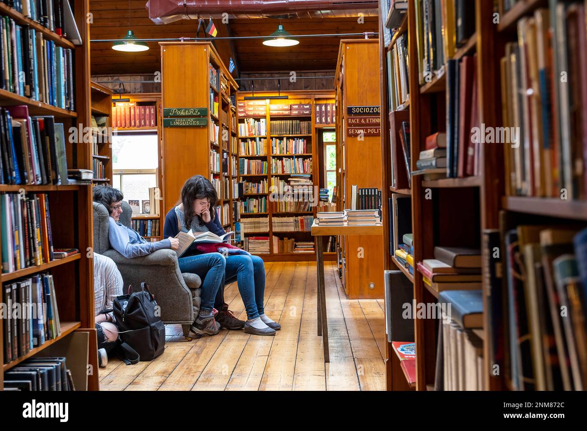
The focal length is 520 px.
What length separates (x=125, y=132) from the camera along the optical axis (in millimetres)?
8359

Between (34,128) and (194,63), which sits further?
(194,63)

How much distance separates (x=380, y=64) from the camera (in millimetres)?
2494

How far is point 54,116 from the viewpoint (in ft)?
7.80

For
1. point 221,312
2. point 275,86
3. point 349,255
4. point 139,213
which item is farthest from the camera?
point 275,86

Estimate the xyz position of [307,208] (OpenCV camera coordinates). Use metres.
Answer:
(0.22, -0.11, 8.43)

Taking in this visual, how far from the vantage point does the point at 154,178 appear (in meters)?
8.41

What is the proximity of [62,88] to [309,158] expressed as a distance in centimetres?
635

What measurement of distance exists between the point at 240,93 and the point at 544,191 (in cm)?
823

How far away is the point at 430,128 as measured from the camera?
178cm

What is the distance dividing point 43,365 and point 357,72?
4.25m

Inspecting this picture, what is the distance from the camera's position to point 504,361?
1041mm

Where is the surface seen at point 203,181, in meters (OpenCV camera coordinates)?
(-0.73, -0.27, 4.17)

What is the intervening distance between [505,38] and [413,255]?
914 millimetres

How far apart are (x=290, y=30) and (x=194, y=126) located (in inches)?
144

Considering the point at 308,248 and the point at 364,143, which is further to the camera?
the point at 308,248

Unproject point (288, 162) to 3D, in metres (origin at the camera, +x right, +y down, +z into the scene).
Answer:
(-0.08, -0.86, 8.48)

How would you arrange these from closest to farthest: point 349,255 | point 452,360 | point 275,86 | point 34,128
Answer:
1. point 452,360
2. point 34,128
3. point 349,255
4. point 275,86

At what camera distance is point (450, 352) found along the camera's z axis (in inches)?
55.2

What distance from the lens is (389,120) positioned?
2.23 m

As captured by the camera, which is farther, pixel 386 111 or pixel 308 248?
pixel 308 248

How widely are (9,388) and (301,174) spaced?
685 cm

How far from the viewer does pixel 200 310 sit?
3.91 meters
